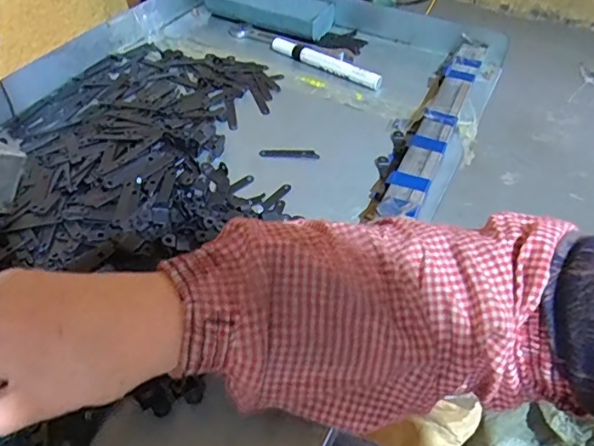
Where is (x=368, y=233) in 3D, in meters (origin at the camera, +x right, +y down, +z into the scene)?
(0.042, 0.006, 0.300)

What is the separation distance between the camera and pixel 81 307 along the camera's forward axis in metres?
0.228

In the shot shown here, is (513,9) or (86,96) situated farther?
(513,9)

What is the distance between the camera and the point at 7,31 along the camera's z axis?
1.212 m

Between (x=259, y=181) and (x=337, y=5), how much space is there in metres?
0.302

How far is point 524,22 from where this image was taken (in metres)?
2.271

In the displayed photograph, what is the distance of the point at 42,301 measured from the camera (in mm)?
223

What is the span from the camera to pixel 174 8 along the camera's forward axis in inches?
25.31

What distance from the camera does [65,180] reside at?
0.413 meters

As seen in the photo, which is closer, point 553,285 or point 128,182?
point 553,285

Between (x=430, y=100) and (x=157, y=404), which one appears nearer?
(x=157, y=404)

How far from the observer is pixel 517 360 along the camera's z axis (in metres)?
0.301

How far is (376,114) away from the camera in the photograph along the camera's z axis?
20.38 inches

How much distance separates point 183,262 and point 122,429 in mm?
109

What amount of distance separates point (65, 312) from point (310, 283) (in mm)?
116

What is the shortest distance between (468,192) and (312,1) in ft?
3.791

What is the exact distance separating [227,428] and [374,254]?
0.130 m

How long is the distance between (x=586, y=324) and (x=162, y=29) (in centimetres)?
55.0

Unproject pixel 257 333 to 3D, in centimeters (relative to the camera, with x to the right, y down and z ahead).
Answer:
(-1.9, 5.4, 24.9)

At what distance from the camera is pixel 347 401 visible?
0.962 feet

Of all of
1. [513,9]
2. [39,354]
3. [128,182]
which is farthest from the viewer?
[513,9]

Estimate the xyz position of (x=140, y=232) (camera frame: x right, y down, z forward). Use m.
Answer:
(-0.114, 0.007, 0.374)

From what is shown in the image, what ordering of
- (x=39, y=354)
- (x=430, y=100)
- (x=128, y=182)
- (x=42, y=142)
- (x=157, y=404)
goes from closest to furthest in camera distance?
(x=39, y=354), (x=157, y=404), (x=128, y=182), (x=42, y=142), (x=430, y=100)
